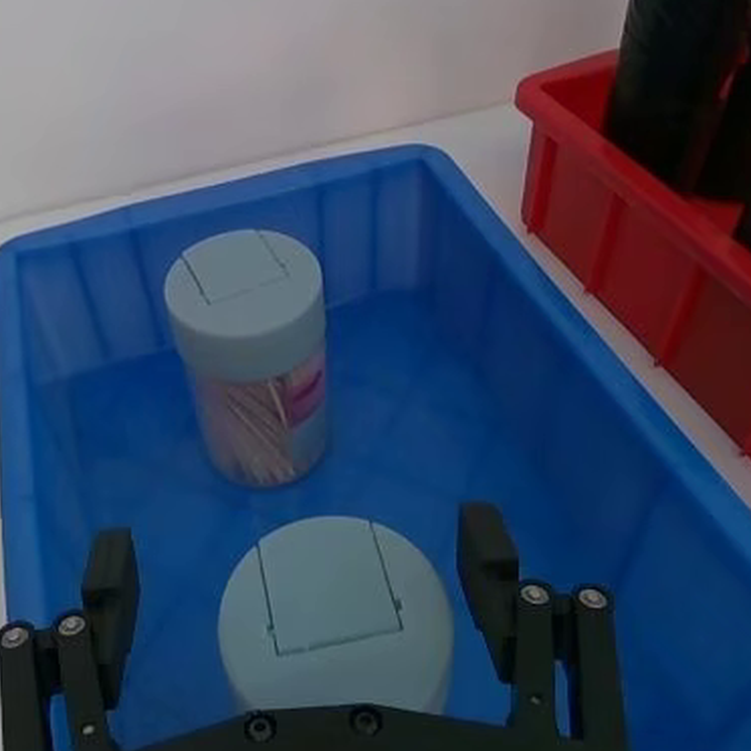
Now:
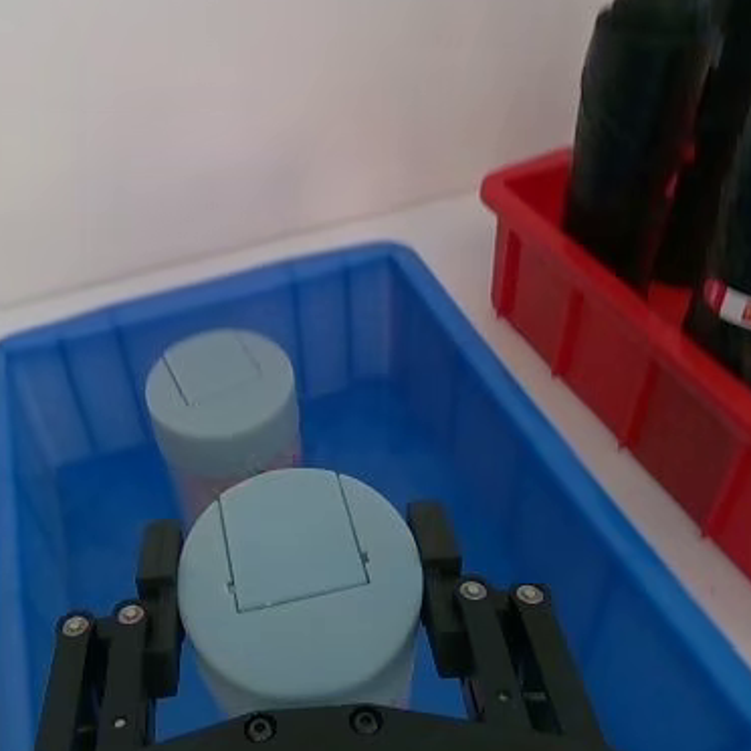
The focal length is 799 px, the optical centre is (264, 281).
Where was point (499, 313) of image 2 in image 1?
[529, 229]
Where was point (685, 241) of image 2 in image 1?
[731, 152]
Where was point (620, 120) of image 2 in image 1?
[676, 9]
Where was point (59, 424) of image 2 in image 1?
[72, 332]
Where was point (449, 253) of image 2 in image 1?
[477, 166]
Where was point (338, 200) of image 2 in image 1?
[361, 110]
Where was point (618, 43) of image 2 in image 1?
out of view
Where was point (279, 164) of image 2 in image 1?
[301, 70]
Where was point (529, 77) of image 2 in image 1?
out of view
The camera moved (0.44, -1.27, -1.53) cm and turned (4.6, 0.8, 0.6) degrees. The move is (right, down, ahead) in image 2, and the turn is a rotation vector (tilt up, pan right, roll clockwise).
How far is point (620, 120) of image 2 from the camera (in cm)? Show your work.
In image 1: (676, 9)
Lens distortion: small
Without the rotation = (676, 9) rotated by (-4.6, -0.8, -0.6) degrees = (650, 76)
Disparity in y = 76 - 120 = -44 px
Pixels from centre = 76 - 281 = -205 px
Depth = (focal length × move down - pixels from centre × move ahead) / disparity = (799 × (-1.27) - (-205) × (-1.53)) / (-44) = (-1014.73 - 313.65) / (-44) = -1328.38 / (-44) = 30.2 cm
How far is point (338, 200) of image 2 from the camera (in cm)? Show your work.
In image 1: (361, 110)
Lens distortion: small
Without the rotation = (361, 110) rotated by (-4.6, -0.8, -0.6) degrees = (347, 175)
Disparity in y = 175 - 200 = -25 px
Pixels from centre = 175 - 281 = -106 px
Depth = (focal length × move down - pixels from centre × move ahead) / disparity = (799 × (-1.27) - (-106) × (-1.53)) / (-25) = (-1014.73 - 162.18) / (-25) = -1176.91 / (-25) = 47.1 cm
